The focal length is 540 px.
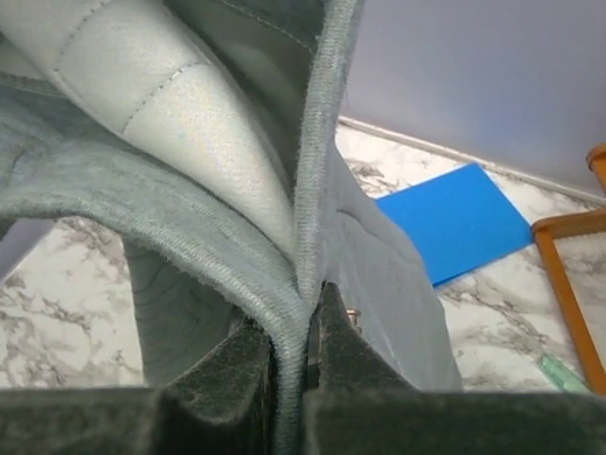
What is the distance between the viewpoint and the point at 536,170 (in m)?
0.771

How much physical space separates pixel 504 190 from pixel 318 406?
2.627ft

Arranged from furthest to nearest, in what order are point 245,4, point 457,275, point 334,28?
point 457,275 → point 245,4 → point 334,28

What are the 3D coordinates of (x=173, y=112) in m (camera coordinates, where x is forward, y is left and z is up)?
(0.139, 0.033, 0.030)

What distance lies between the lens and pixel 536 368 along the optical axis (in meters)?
0.621

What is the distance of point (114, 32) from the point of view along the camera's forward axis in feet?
0.473

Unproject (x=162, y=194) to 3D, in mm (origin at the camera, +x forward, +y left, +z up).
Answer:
(131, 34, 8)

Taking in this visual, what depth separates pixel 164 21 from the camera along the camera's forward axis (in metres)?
0.149

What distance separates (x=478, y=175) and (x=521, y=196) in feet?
0.232

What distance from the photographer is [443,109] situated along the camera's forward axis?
0.776 metres

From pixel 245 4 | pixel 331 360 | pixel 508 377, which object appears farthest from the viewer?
pixel 508 377

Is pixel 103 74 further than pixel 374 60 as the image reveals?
No

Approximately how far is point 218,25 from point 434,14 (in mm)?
557

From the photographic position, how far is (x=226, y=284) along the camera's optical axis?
110 millimetres

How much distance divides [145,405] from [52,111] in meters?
0.148

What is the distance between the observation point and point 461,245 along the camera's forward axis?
72.9cm

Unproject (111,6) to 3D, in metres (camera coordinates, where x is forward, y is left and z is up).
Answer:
(0.146, 0.052, 0.060)

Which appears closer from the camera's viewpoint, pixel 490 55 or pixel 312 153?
pixel 312 153

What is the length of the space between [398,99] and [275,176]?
0.713 metres

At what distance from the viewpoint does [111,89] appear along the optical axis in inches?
5.65

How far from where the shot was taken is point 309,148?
4.71 inches

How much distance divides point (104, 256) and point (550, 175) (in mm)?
676

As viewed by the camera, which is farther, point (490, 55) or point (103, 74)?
point (490, 55)
